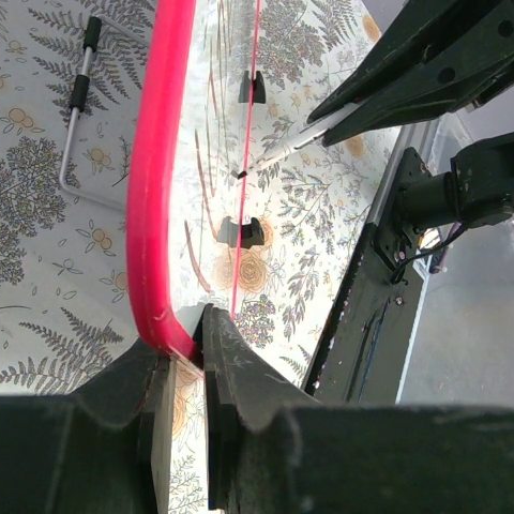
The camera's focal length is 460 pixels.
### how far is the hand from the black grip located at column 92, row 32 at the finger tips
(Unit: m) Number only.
0.288

